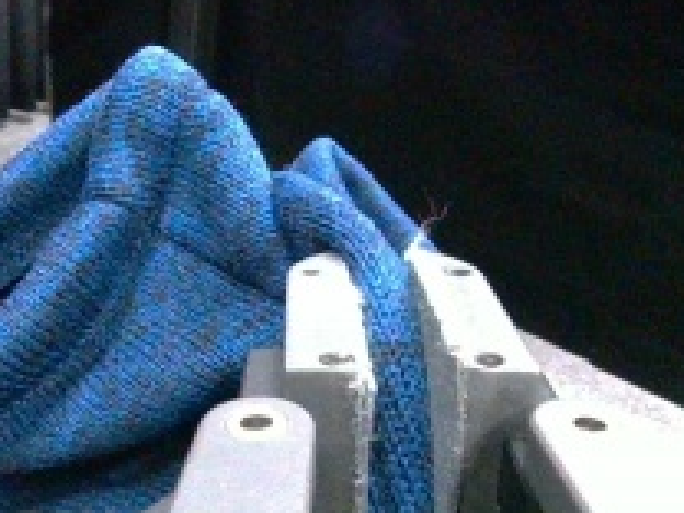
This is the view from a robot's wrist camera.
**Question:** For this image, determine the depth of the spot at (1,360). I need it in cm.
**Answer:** 10.8 cm

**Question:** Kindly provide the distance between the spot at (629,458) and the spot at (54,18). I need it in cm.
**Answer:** 158.6 cm

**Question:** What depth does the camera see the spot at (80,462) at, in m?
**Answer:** 0.119 m

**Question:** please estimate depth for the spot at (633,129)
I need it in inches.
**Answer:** 47.8 in

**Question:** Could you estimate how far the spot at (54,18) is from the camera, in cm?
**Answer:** 143.9 cm

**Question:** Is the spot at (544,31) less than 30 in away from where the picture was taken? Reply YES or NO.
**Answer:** NO

